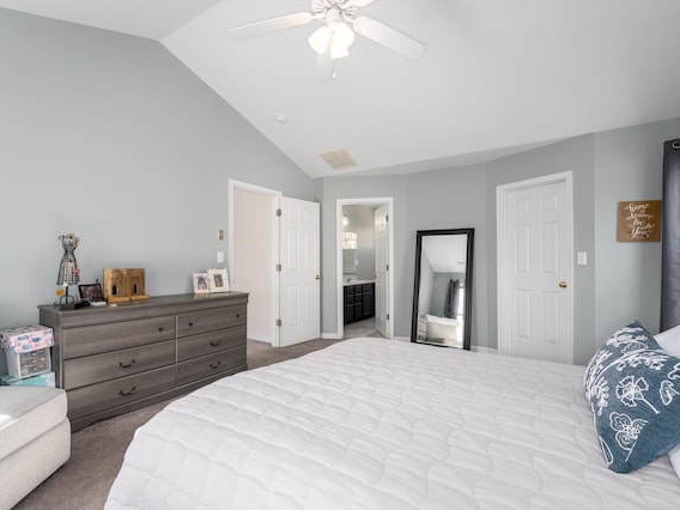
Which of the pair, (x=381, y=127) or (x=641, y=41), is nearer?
(x=641, y=41)

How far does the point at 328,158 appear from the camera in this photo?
454 cm

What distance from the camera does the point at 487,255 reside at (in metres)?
4.18

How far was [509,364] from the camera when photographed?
185 centimetres

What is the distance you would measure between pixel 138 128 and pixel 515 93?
3415 mm

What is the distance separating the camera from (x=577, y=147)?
3.34m

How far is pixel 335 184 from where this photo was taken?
16.4 ft

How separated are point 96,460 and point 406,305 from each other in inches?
144

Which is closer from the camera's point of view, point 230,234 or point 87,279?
point 87,279

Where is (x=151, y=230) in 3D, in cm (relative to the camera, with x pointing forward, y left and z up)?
(317, 178, 23)

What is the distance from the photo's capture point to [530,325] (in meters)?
3.83

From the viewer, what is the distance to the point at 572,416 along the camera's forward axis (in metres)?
1.20

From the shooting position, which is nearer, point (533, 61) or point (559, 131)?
point (533, 61)

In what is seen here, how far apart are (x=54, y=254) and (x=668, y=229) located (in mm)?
4721

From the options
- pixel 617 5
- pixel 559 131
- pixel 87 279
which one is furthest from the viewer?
pixel 559 131

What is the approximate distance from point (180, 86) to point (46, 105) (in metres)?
1.22

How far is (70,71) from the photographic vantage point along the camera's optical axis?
264 centimetres

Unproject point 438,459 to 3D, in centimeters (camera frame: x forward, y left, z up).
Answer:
(94, -27, -56)

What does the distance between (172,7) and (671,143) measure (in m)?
4.12

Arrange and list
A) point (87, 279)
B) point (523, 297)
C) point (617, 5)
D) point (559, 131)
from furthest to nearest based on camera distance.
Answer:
1. point (523, 297)
2. point (559, 131)
3. point (87, 279)
4. point (617, 5)

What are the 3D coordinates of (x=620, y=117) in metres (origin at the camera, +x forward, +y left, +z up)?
(3.03, -2.46, 1.20)

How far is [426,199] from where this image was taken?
4.60 meters

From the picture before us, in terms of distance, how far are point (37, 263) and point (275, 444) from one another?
257 centimetres
